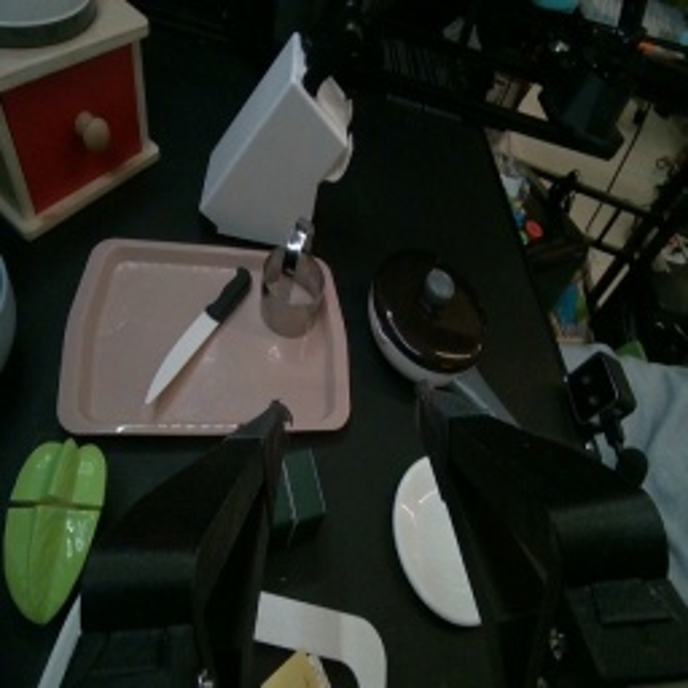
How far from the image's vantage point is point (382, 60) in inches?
27.59

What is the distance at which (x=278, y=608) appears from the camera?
0.908ft

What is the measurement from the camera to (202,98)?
0.535m

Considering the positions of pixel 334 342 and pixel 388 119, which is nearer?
pixel 334 342

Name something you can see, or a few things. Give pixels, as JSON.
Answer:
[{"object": "white plate", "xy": [444, 528]}]

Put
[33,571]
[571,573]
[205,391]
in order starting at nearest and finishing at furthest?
[571,573] → [33,571] → [205,391]

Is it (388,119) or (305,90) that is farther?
(388,119)

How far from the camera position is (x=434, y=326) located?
383mm

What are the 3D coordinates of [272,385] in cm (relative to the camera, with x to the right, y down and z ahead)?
(-6.3, 2.5, 36.6)

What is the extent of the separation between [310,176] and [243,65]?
0.938 feet

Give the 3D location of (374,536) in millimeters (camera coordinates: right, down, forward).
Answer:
(23, 110, 326)

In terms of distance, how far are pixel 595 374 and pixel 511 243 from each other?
0.623ft

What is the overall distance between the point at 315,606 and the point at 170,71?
20.66 inches

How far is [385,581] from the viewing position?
312 mm

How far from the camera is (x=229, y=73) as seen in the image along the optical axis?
1.888 feet

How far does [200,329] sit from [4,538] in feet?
0.556

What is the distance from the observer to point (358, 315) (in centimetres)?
42.9

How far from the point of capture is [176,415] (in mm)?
331
